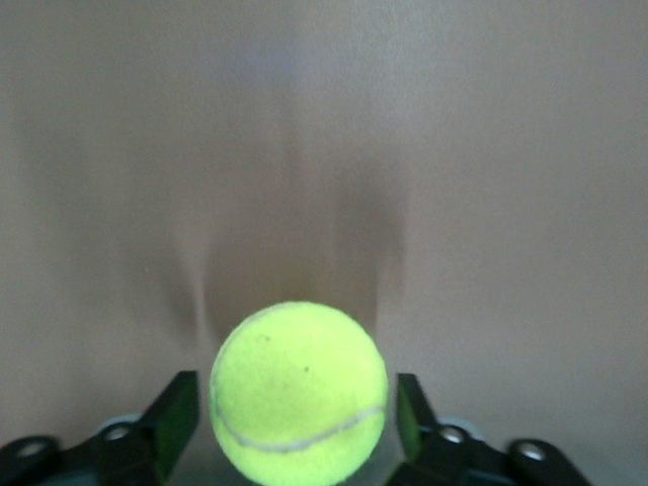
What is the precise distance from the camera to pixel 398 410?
0.479 ft

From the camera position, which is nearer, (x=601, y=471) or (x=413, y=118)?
(x=413, y=118)

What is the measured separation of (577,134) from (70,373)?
0.798 feet

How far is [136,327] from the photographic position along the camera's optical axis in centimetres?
16.8

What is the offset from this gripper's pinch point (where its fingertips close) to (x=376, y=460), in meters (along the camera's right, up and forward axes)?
(0.035, -0.044, 0.023)

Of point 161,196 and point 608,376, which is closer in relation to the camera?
point 161,196

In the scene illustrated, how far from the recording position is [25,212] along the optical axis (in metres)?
0.157

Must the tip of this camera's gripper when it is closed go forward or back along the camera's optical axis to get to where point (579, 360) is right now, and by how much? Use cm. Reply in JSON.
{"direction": "forward", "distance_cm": 2.1}

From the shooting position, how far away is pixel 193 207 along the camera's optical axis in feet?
0.530

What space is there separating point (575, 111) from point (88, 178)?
20.5 cm

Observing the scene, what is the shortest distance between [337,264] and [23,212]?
0.130 metres

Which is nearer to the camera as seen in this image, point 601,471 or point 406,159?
point 406,159

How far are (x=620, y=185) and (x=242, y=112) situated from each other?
6.58 inches

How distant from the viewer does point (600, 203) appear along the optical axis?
0.173 meters

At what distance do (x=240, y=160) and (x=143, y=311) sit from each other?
0.077m

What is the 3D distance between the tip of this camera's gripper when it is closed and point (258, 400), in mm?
40

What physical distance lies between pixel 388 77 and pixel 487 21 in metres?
0.046

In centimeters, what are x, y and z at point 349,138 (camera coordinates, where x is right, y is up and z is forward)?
(1.0, 4.4, 16.1)

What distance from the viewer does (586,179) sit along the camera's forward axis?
17.1cm

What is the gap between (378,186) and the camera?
165 mm

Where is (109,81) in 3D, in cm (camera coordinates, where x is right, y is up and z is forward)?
(-8.5, 6.4, 15.2)

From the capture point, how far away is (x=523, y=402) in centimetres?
18.6

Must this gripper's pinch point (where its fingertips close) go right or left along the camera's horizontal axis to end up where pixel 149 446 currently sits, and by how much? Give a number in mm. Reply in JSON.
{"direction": "left", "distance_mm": 40}

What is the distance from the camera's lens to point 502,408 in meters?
0.186

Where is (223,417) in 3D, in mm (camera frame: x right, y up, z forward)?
(-34, -57, 129)
